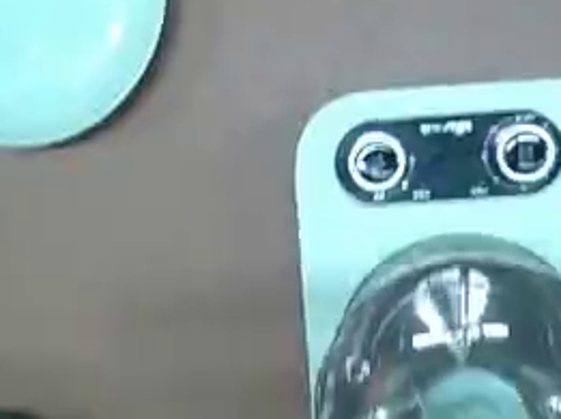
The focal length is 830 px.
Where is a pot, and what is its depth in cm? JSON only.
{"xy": [471, 400], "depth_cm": 38.6}
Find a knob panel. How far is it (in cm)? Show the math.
Pixel: (450, 155)
Endpoints: (446, 115), (452, 199)
Size in pixels = √((452 - 446)² + (199 - 115)²) = 84 px
Physical size ≈ 4.9 cm
Depth = focal length × physical size / size in pixels = 830 × 4.9 / 84 = 48.4 cm
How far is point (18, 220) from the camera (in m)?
0.57
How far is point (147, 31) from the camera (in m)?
0.54
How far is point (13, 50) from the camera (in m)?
0.55
